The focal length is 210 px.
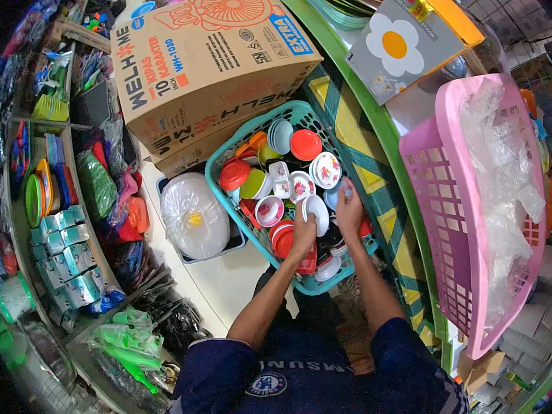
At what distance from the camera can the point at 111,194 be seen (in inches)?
38.71

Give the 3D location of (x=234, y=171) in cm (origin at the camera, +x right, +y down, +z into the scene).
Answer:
(-10.1, -8.4, 49.6)

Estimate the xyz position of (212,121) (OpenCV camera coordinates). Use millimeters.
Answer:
(-131, -173, 392)

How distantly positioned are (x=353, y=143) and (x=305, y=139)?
0.574ft

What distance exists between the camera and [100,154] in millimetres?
1017

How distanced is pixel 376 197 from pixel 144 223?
1.36m

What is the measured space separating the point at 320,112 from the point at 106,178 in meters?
1.27

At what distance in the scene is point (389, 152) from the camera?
296 mm

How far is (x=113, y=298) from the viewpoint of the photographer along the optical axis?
2.400 feet

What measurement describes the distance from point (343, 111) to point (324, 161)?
18.5 cm

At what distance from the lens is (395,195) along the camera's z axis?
0.40 meters

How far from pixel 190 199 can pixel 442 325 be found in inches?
30.64

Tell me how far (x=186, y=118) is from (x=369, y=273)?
1.536ft

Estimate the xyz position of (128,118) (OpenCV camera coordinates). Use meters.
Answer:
(-0.199, -0.116, 0.213)

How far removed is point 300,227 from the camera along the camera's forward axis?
46.2cm

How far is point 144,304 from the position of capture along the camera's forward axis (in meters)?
0.98

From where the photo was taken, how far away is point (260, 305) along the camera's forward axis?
0.39m

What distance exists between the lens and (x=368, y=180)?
0.40 m
